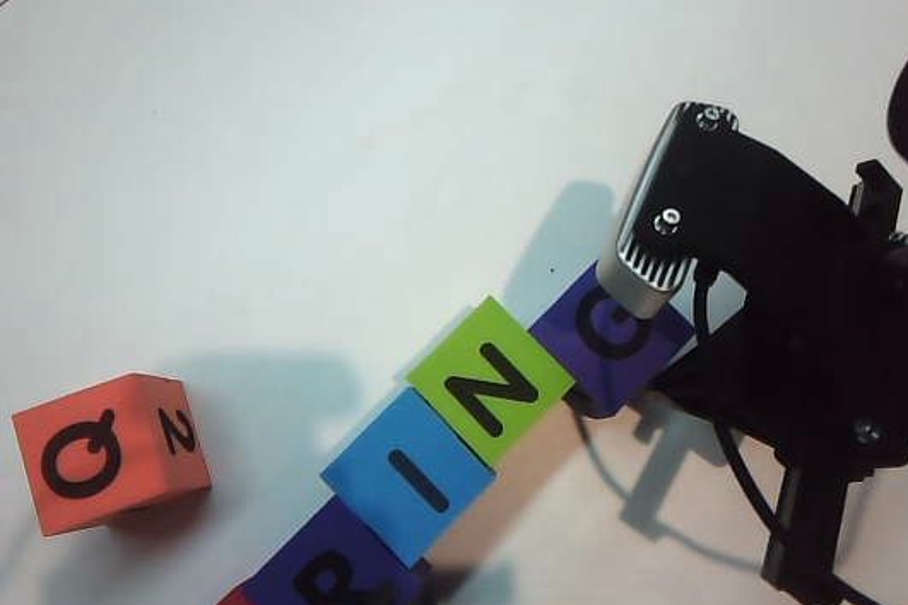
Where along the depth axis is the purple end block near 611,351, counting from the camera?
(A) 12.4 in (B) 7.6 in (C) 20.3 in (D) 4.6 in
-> A
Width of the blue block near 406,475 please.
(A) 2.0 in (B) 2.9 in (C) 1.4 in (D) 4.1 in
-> A
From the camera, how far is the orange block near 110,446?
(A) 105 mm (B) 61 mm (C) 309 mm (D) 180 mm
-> C
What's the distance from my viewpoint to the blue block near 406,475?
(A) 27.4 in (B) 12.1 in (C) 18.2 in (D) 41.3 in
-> B
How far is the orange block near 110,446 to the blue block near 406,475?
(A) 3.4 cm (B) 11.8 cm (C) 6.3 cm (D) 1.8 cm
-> B
